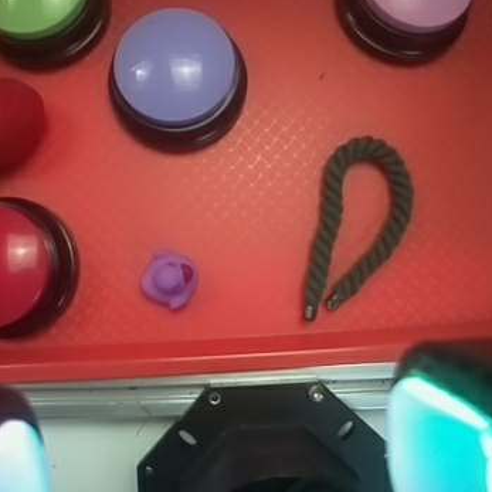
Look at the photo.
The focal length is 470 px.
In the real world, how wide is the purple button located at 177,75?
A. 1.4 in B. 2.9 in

B

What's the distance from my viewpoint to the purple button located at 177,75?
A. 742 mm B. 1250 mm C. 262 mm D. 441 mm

C

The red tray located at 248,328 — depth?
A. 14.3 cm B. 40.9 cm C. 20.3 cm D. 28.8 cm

D

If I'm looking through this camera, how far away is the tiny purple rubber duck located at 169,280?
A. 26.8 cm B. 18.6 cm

A

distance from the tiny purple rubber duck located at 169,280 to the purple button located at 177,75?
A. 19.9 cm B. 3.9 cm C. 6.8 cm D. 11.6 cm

D

